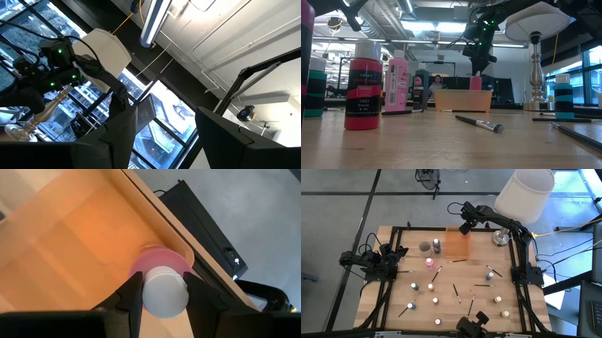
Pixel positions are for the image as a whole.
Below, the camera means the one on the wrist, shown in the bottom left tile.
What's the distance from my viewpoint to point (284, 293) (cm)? That's 24.4 cm.
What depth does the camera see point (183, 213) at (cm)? About 62.8 cm from the camera.
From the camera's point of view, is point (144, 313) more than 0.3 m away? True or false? false
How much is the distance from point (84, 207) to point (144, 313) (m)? Looks like 0.193 m.
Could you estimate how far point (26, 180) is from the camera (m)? It's 0.238 m away.
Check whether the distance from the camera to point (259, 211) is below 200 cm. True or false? true
